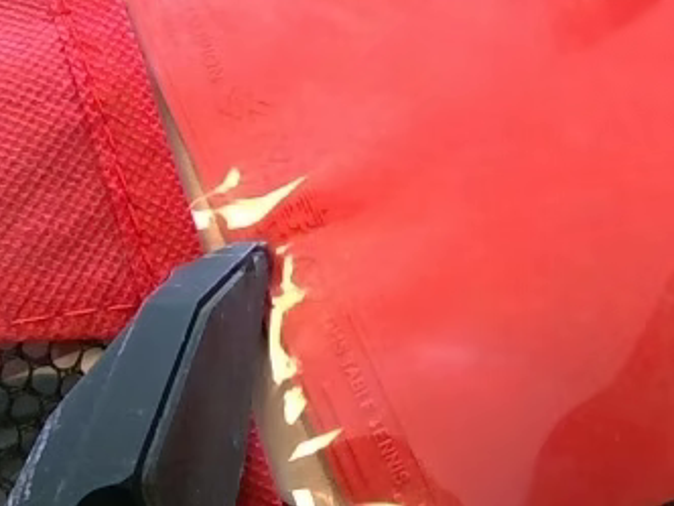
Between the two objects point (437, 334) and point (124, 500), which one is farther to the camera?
point (437, 334)

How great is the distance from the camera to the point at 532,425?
11.8cm

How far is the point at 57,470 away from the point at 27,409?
0.134 feet

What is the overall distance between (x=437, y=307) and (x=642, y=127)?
1.89 inches

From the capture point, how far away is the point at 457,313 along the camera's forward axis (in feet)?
0.398

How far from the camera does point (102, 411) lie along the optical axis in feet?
0.275

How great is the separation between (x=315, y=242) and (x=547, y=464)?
48 mm

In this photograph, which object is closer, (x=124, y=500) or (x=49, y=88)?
(x=124, y=500)

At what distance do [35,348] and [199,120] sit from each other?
0.135 ft

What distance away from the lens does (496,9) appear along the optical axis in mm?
137

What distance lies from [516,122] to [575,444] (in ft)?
0.172

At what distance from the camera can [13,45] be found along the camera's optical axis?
0.124 m

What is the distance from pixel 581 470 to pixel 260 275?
0.181 feet

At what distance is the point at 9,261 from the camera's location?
11.5 cm

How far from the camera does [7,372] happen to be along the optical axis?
0.114 metres

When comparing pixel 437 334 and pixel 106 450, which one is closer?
pixel 106 450

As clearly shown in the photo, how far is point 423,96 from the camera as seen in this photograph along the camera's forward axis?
0.132 m

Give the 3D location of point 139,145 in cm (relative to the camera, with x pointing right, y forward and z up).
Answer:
(-2.9, 12.1, 1.6)

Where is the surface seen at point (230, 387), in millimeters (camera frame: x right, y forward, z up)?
(-13, 103, -17)

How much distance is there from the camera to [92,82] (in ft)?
0.403

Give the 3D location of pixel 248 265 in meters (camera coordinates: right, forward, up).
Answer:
(-0.012, 0.113, -0.002)
